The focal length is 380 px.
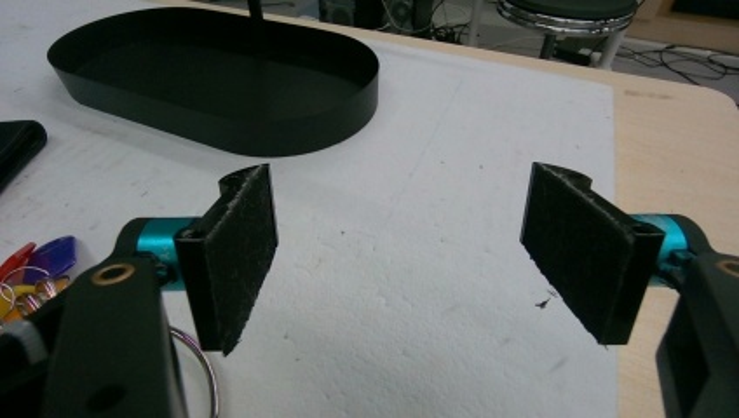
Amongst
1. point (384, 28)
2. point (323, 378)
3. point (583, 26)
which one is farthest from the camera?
point (384, 28)

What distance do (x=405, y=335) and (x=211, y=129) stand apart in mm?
186

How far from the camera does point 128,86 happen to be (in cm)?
33.2

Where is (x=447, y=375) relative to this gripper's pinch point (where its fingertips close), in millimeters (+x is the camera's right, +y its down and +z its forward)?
(23, 63, 45)

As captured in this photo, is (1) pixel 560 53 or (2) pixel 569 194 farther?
(1) pixel 560 53

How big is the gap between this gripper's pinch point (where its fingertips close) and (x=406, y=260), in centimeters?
8.9

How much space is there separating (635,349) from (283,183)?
0.203 metres

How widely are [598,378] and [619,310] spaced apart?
0.105m

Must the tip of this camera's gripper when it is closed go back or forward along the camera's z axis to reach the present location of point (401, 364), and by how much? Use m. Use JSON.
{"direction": "forward", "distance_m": 0.048}

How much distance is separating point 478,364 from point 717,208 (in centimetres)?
21.0

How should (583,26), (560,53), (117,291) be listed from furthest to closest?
(560,53), (583,26), (117,291)

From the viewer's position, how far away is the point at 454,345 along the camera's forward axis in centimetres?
16.6

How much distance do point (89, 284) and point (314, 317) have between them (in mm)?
119

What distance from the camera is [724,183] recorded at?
10.37 inches

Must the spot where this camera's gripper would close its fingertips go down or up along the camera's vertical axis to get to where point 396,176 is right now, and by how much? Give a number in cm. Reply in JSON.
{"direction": "up", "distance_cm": 2.7}

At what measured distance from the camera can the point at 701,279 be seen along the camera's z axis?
6.4 cm

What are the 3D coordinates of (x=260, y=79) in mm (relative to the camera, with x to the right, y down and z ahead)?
(-98, -117, 341)

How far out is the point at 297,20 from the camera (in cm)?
48.1

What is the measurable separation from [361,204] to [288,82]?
169 millimetres

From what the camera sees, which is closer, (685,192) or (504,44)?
(685,192)

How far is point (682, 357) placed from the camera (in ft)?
0.216

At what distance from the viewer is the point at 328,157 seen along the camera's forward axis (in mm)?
261

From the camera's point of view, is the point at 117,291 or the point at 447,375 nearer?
the point at 117,291

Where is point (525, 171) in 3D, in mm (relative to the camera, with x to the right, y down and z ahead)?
(103, -24, 250)

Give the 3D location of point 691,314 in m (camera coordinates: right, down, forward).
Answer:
(0.055, 0.018, 0.065)

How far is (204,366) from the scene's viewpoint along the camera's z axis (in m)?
0.155

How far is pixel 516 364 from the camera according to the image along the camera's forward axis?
160 millimetres
